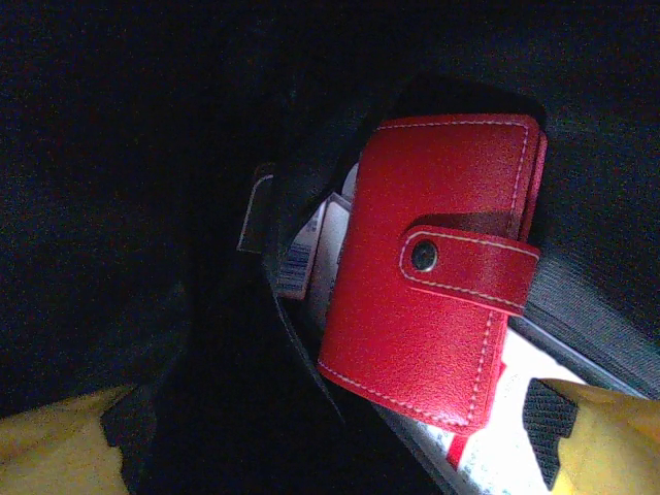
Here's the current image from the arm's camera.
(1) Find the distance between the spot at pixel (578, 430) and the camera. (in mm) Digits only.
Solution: 75
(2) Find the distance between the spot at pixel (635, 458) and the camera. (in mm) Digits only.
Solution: 61
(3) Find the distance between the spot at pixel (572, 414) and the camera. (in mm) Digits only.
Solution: 76
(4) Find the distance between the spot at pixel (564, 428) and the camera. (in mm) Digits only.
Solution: 79
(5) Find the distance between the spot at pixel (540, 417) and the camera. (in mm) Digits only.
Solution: 88
